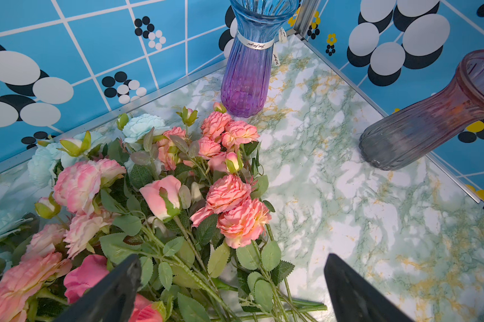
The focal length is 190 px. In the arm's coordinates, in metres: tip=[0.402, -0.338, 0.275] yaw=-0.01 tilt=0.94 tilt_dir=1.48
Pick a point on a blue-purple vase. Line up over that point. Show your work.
Blue-purple vase: pixel (248, 72)
Spot straight below the gripper: (214, 260)
Error right in the image ≈ 0.050 m
Error up in the image ≈ 0.287 m
Image right, in the arm's axes = (cos(yaw), sin(yaw)) = (cos(-0.01), sin(-0.01)) = (1.000, -0.010)
Image up, in the arm's axes = (-sin(yaw), cos(yaw)) = (0.010, 1.000)
Move = error right × image right + error up × image up = 0.050 × (1.000, -0.010) + 0.287 × (0.010, 1.000) = (0.053, 0.286) m
Goal = tip + move = (0.402, -0.338) + (0.053, 0.286) = (0.455, -0.052) m
Distance to move = √(0.053² + 0.286²) = 0.291 m
Lined up already (within 0.02 m)? 0.291 ≥ 0.02, so no
